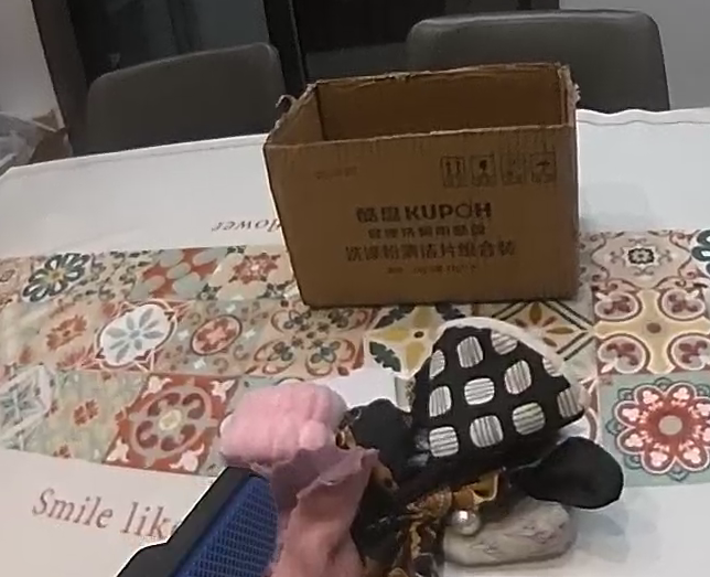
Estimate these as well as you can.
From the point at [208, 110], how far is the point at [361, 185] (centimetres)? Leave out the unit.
60.2
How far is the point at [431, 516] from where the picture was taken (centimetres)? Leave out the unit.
35.9
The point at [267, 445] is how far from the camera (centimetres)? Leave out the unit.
38.7
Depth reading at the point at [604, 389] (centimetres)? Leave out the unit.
43.8
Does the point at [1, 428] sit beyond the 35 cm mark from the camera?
yes
